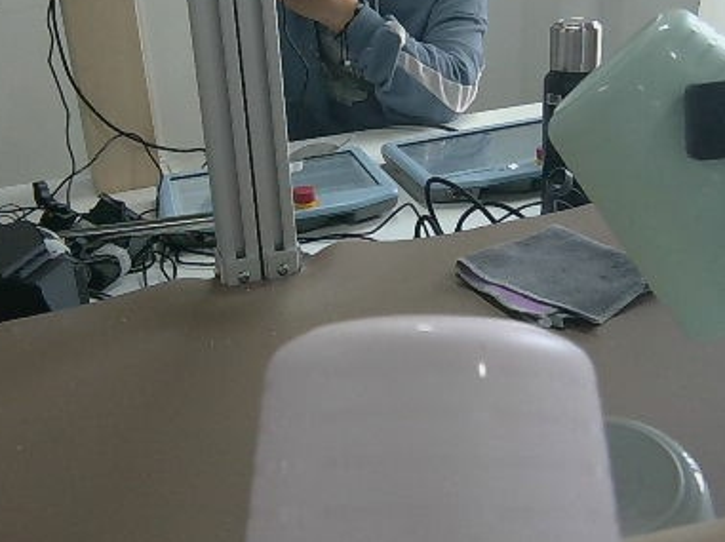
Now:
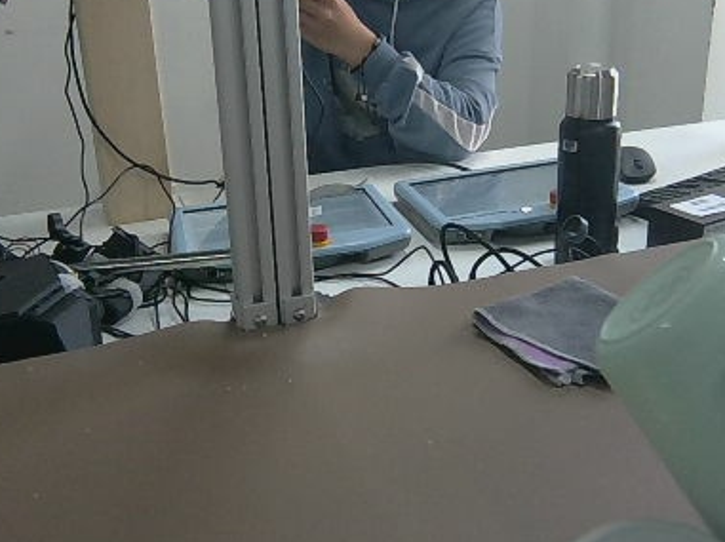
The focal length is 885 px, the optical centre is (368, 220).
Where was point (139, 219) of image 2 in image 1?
[127, 188]
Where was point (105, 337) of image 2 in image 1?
[92, 300]
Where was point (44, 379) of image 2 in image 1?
[30, 338]
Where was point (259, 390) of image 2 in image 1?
[243, 343]
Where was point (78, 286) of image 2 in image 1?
[65, 251]
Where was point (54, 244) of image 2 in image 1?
[40, 212]
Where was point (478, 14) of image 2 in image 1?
out of view
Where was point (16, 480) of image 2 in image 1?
[1, 434]
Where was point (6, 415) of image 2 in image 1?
out of view
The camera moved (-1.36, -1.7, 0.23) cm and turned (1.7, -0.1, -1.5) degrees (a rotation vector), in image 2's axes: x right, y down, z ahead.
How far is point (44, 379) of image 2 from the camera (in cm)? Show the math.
Match in image 1: (30, 338)
Lens distortion: small
Corrected for the turn = (30, 338) rotated by (-1.7, 0.1, 1.5) degrees = (27, 356)
Shift in y = 356 - 379 = -23 px
Pixels from centre = 356 - 220 = 136 px
Depth = (focal length · move down - pixels from centre · move ahead) / shift = (885 · (-1.7) - 136 · 0.23) / (-23) = (-1504.5 - 31.28) / (-23) = -1535.78 / (-23) = 66.8 cm
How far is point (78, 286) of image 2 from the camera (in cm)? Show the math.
Match in image 1: (65, 251)
Lens distortion: small
Corrected for the turn = (65, 251) rotated by (-1.7, 0.1, 1.5) degrees = (65, 269)
Shift in y = 269 - 286 = -17 px
Pixels from centre = 269 - 220 = 49 px
Depth = (focal length · move down - pixels from centre · move ahead) / shift = (885 · (-1.7) - 49 · 0.23) / (-17) = (-1504.5 - 11.27) / (-17) = -1515.77 / (-17) = 89.2 cm
